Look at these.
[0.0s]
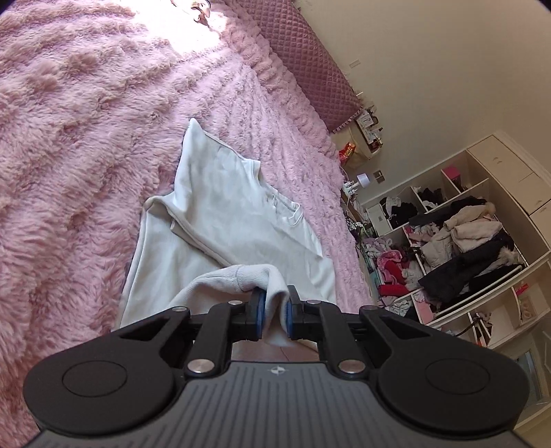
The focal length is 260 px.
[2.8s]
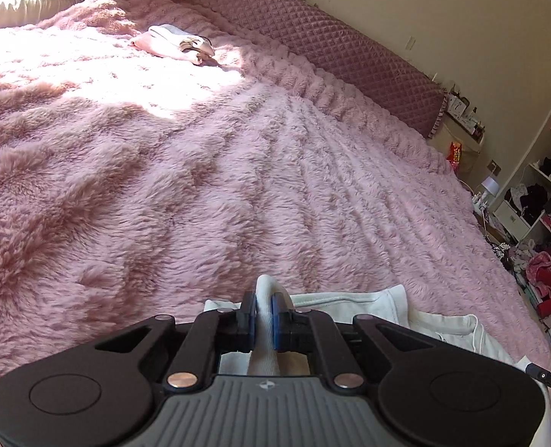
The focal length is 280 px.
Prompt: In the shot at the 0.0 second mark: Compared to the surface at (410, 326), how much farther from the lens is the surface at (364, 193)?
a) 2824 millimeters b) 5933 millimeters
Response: a

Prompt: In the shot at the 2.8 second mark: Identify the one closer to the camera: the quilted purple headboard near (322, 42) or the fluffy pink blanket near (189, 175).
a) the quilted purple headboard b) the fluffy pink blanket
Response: b

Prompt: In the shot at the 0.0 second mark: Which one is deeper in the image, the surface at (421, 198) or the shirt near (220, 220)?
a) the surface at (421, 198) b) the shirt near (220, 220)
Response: a

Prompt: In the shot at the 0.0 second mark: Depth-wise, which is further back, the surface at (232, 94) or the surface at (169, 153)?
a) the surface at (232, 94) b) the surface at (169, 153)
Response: a

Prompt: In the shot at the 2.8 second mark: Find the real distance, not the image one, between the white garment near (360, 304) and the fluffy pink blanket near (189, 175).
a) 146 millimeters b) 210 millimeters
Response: b

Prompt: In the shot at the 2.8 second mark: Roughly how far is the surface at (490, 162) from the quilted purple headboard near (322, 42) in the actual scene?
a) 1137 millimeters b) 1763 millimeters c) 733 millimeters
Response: b

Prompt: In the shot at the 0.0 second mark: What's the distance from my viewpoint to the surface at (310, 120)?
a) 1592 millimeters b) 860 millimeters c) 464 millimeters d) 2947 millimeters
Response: a

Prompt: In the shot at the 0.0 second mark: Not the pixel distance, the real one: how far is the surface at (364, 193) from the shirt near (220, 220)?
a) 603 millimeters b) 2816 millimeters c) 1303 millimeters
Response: b

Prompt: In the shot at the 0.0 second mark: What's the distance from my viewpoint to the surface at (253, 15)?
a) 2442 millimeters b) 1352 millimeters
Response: b

